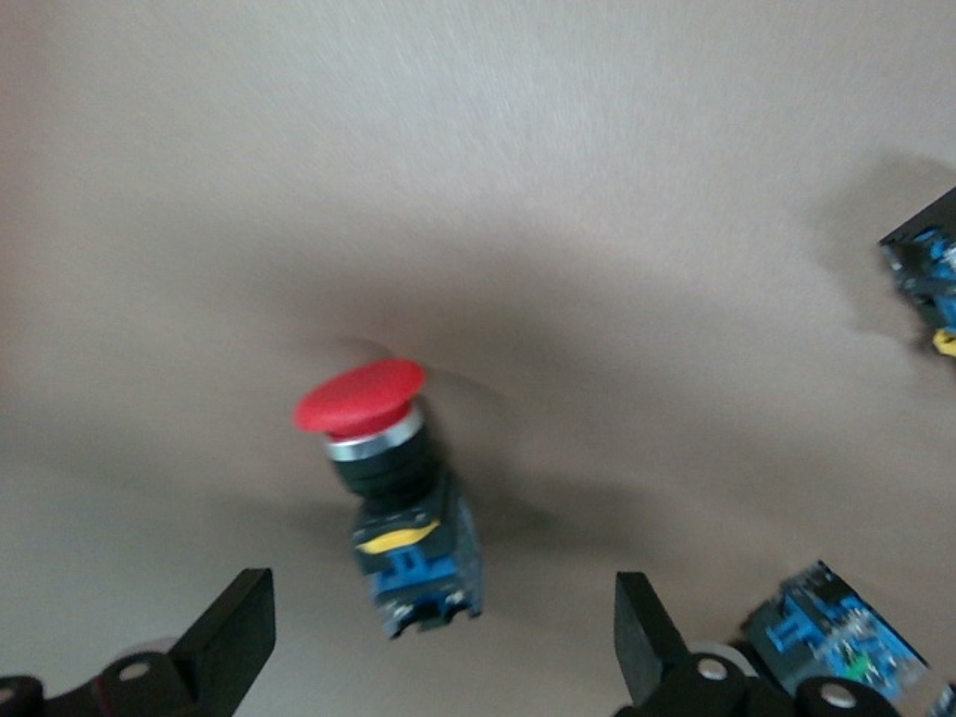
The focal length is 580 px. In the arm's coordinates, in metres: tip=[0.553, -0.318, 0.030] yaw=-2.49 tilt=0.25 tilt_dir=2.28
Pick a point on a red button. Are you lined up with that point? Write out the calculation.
Red button: pixel (390, 493)
Spot straight below the gripper: (447, 565)
Gap right in the image ≈ -0.016 m
Gap up in the image ≈ 0.021 m
Image right, in the arm's axes = (cos(yaw), sin(yaw)) = (cos(-2.49), sin(-2.49)) = (-0.795, -0.606)
Image up, in the arm's axes = (-sin(yaw), cos(yaw)) = (0.606, -0.795)
Move = gap right × image right + gap up × image up = -0.016 × (-0.795, -0.606) + 0.021 × (0.606, -0.795) = (0.025, -0.007) m
New position = tip + move = (0.553, -0.318) + (0.025, -0.007) = (0.578, -0.325) m
Distance to move = √(0.025² + (-0.007)²) = 0.026 m
Lined up (within 0.02 m)? 0.026 ≥ 0.02, so no
